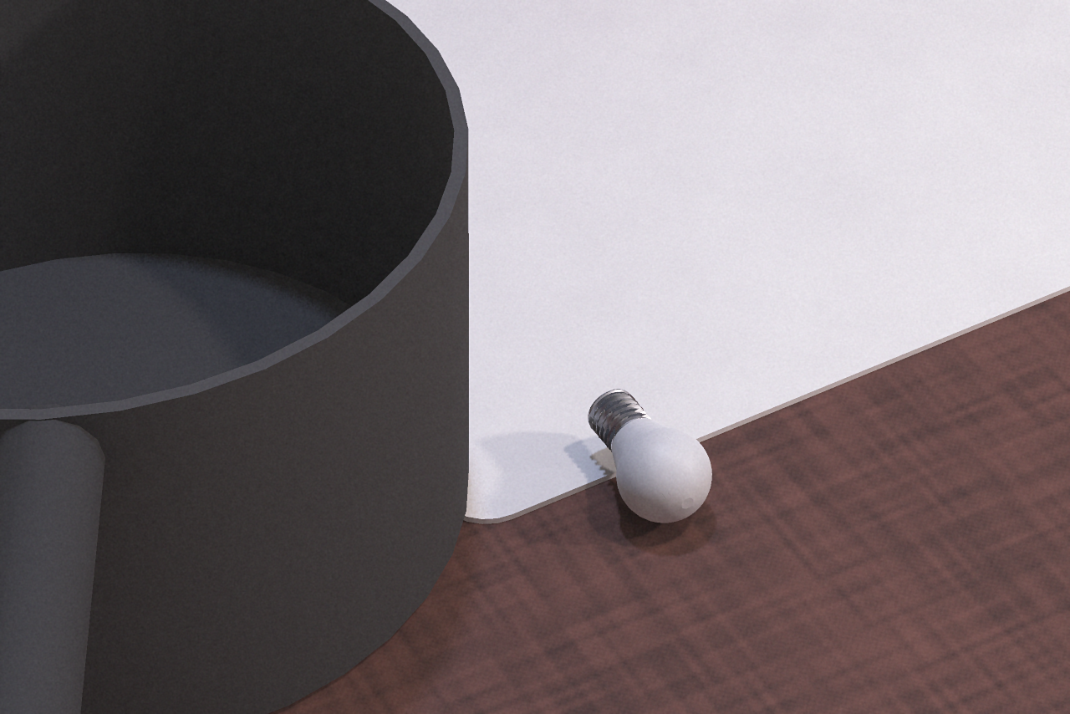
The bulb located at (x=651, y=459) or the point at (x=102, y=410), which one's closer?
The point at (x=102, y=410).

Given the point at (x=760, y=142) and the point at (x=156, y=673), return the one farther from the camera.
The point at (x=760, y=142).

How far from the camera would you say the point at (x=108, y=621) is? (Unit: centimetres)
69.6 centimeters.

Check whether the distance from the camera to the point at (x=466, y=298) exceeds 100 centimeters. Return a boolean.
False

